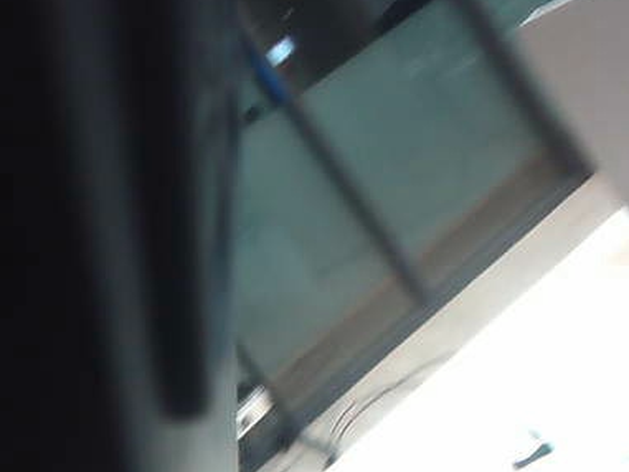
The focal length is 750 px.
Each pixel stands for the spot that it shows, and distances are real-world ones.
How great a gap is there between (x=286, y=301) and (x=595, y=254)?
7.855 ft

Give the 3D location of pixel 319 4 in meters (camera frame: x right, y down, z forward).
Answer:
(0.019, -1.070, 3.555)

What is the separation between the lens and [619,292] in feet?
3.191

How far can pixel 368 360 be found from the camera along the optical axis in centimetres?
347.4

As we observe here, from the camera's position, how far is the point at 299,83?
3.517 m

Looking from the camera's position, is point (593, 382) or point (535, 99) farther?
point (535, 99)

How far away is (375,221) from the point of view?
356.2cm

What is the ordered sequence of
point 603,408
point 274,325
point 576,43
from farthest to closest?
point 274,325 > point 576,43 > point 603,408

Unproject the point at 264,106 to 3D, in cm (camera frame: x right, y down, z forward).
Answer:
(-22.9, -59.4, 347.5)

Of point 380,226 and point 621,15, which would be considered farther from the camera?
point 380,226

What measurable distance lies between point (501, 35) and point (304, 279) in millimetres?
1521

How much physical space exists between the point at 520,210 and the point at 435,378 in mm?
2822

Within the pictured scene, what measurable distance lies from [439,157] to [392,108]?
330 mm

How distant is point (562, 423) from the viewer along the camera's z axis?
0.794 m

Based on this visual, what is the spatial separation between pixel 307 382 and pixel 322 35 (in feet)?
5.289

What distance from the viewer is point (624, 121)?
0.985 metres

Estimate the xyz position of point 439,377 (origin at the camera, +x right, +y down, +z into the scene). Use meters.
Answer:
(0.176, 0.199, 1.062)

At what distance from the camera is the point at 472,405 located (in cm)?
93.6

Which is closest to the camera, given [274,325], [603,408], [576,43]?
[603,408]

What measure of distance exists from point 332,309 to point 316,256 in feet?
0.845

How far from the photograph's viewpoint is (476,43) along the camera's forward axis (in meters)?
3.728

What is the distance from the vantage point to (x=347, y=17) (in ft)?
11.756
